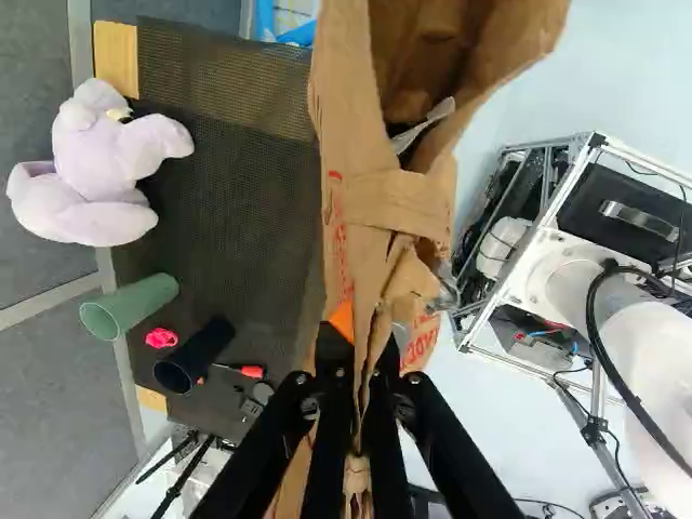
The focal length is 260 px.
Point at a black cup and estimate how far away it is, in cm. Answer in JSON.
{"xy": [176, 372], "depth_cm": 54.6}
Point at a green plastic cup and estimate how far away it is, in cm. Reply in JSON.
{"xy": [131, 303], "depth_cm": 52.2}
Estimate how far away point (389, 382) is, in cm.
12.4
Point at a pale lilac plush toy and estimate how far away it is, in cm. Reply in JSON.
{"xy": [80, 197], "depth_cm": 42.2}
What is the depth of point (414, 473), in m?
1.75
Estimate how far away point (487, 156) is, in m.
0.96
